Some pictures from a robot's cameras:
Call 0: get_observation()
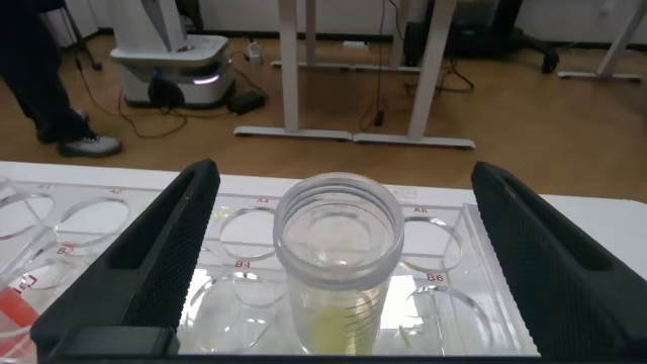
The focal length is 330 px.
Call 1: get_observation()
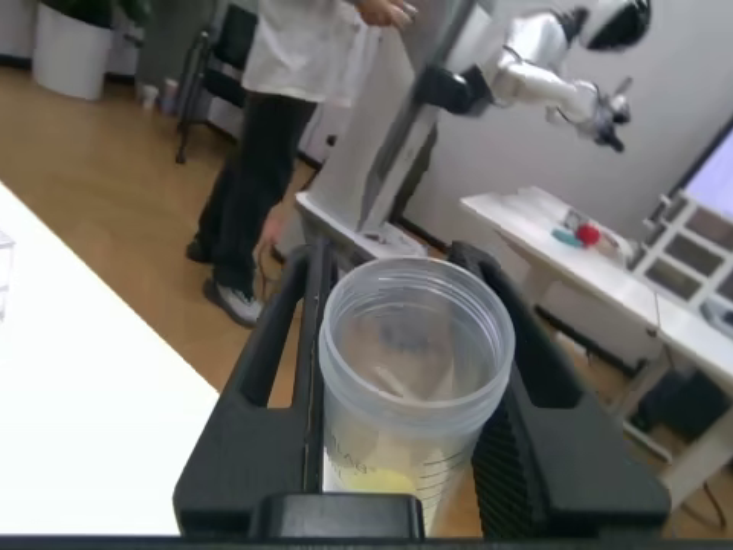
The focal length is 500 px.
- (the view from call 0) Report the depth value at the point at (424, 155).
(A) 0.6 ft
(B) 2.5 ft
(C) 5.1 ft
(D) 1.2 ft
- (C) 5.1 ft
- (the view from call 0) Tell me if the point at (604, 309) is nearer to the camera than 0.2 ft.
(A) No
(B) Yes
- (A) No
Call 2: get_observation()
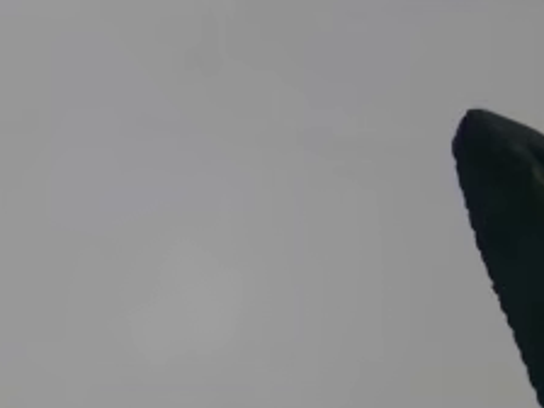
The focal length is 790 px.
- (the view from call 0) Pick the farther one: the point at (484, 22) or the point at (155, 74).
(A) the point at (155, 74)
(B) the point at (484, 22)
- (B) the point at (484, 22)
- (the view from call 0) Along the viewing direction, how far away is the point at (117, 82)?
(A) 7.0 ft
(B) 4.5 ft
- (A) 7.0 ft
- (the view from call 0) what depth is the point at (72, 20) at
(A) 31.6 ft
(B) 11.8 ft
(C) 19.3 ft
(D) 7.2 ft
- (D) 7.2 ft
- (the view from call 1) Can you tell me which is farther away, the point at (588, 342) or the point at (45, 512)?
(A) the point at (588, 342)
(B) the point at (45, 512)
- (A) the point at (588, 342)
